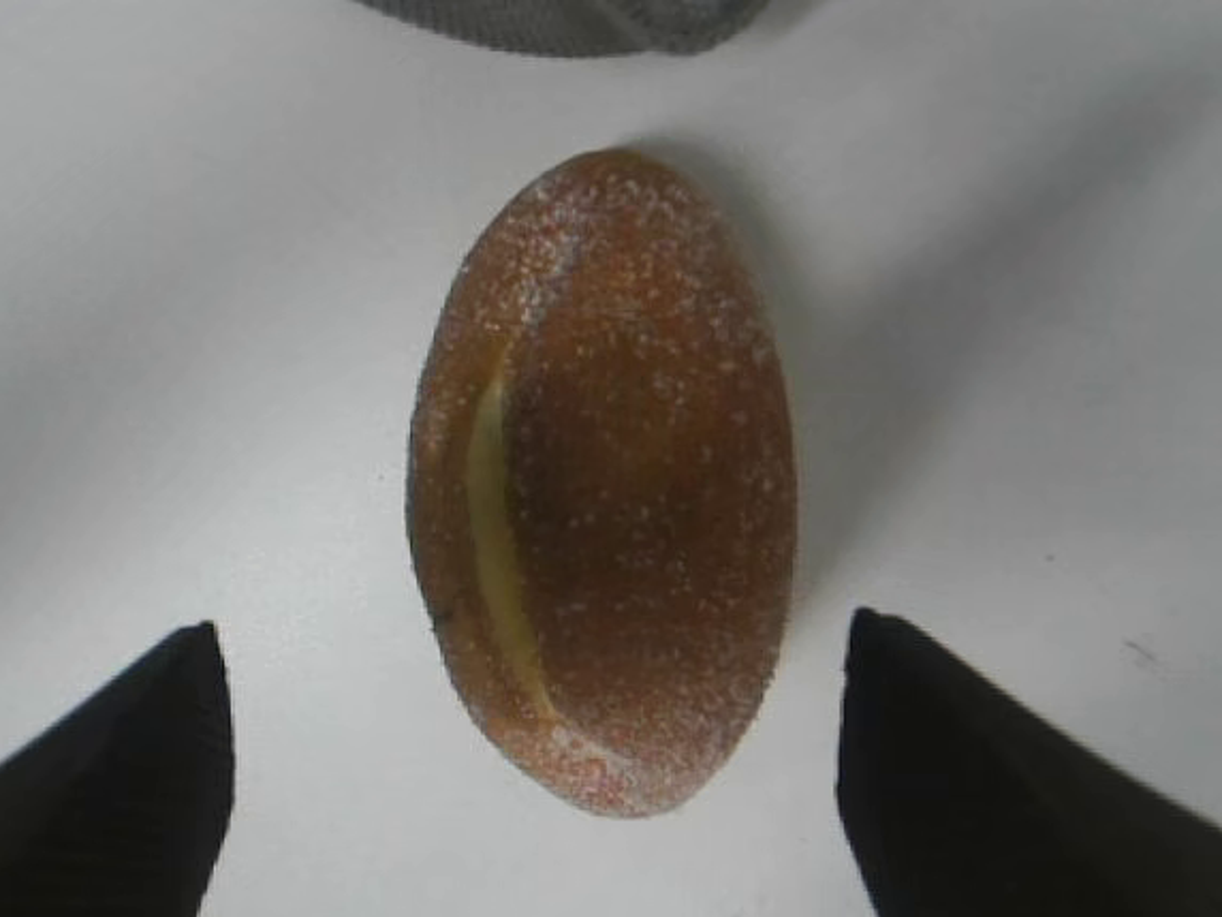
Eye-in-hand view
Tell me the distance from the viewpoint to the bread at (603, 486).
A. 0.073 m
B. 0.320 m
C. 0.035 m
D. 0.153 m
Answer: D. 0.153 m
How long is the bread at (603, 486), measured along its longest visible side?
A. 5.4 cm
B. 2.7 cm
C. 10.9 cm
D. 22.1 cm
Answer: C. 10.9 cm
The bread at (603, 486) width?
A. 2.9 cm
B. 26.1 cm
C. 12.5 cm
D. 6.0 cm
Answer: D. 6.0 cm
